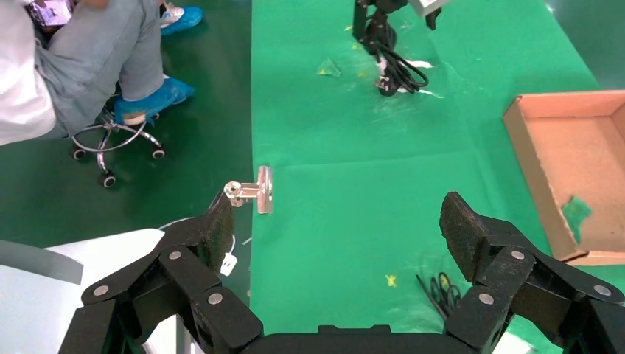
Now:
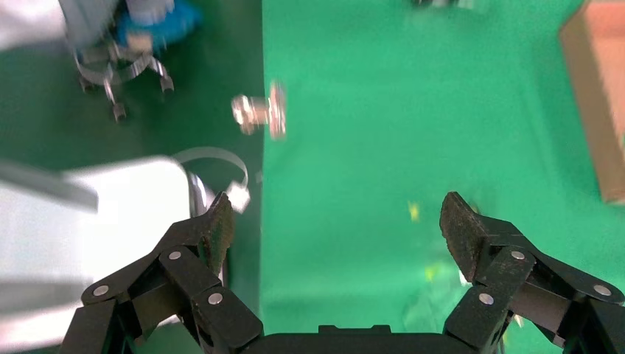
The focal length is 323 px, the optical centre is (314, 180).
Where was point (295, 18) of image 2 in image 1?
[281, 105]
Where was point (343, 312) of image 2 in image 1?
out of view
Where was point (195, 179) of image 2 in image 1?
hidden
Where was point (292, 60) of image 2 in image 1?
[278, 141]
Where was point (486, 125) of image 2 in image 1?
hidden
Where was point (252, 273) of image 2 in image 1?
hidden
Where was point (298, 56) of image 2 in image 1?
[283, 137]
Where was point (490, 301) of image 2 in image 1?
on the gripper
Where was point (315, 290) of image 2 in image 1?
out of view
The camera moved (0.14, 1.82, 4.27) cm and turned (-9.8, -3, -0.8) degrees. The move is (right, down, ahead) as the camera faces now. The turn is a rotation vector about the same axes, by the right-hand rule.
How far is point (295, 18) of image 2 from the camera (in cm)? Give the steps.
In image 1: (281, 105)
Lens distortion: small
With the camera's turn undone = (281, 105) rotated by (9.8, 3, 0.8) degrees = (298, 44)
Shift in y = 44 − 18 = 26 px
Pixels from centre = 44 − 180 = -136 px
Depth = (focal length × move down − pixels from centre × move ahead) / shift = (323 × 1.82 − (-136) × 4.27) / 26 = (587.86 − (-580.72)) / 26 = 1168.58 / 26 = 44.9 cm
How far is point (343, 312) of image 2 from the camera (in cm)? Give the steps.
In image 1: out of view, so can't triangulate
Depth by eye ≈ 33.6 cm
